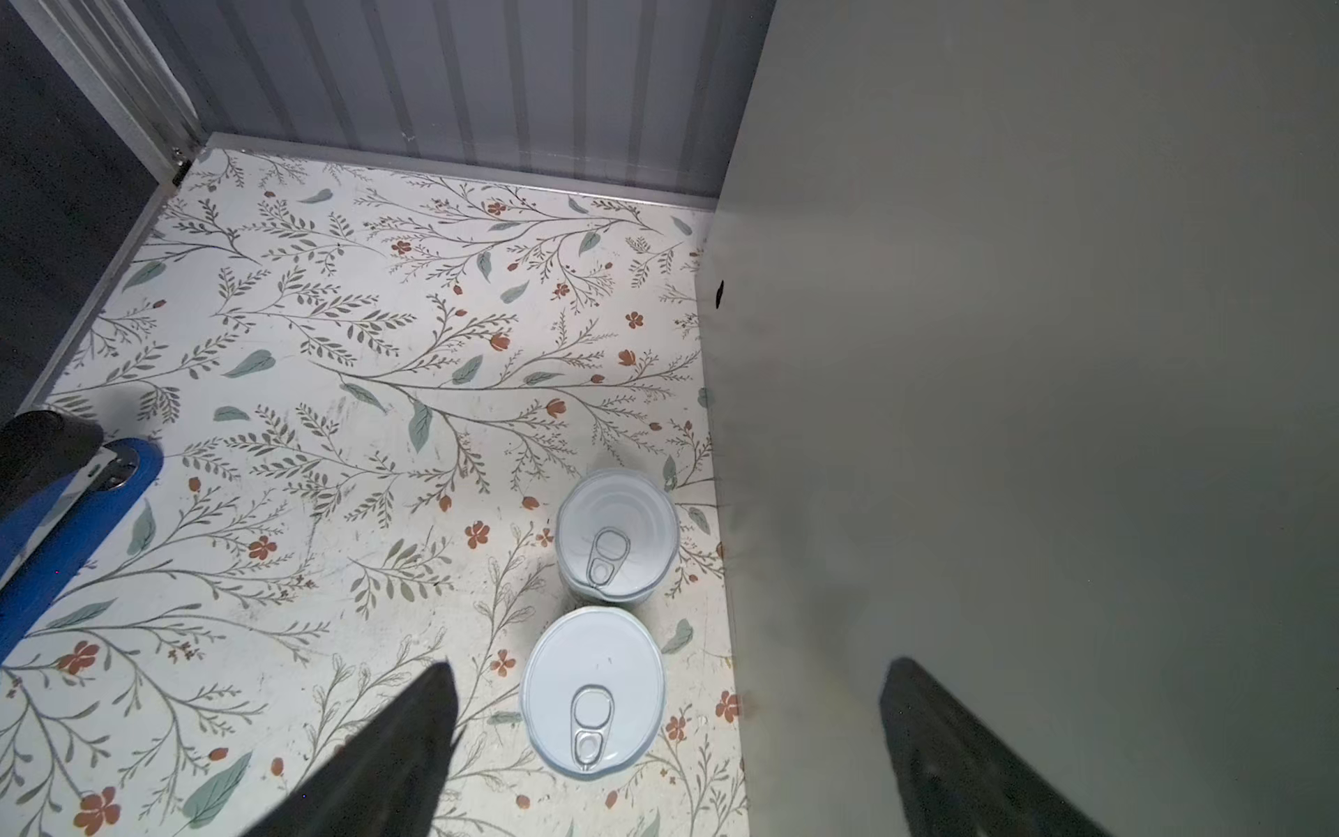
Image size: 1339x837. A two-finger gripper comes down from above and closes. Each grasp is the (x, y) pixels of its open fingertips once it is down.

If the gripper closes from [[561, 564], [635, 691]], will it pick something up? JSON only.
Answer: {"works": false, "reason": "too_narrow"}

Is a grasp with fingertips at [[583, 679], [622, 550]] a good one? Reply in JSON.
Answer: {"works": false, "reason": "too_narrow"}

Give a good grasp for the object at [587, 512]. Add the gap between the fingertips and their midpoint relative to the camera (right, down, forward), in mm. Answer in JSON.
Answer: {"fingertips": [[544, 602], [662, 618]], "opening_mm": 72, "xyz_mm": [-40, 108, 284]}

